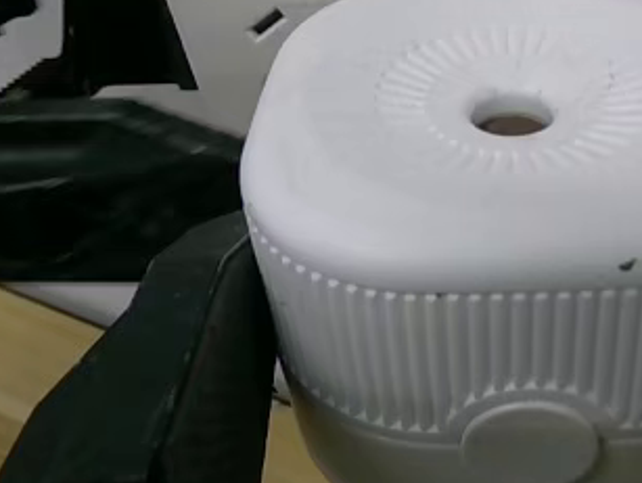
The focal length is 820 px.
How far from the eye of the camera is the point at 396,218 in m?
0.07

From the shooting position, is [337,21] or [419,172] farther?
[337,21]

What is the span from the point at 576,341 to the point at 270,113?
0.04 metres

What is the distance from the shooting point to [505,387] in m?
0.07

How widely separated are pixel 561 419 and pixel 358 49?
46 mm

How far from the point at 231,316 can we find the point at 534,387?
0.03m

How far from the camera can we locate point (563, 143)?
2.95 inches

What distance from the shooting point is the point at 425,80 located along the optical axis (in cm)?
8.7

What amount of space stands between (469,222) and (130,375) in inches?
1.18

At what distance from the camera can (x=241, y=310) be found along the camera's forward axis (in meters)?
0.08

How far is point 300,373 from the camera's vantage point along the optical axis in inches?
3.42

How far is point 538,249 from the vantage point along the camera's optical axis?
6.7 centimetres

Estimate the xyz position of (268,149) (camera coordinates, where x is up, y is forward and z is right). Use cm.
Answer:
(0.9, 8.1, -0.5)

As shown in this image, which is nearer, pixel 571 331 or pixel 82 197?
pixel 571 331

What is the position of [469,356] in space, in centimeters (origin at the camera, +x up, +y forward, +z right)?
(-1.0, 7.3, 1.3)

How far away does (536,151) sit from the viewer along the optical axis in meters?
0.07

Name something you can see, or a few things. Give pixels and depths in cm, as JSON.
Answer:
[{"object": "mosquito repellent heater", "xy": [519, 193], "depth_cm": 7.0}]
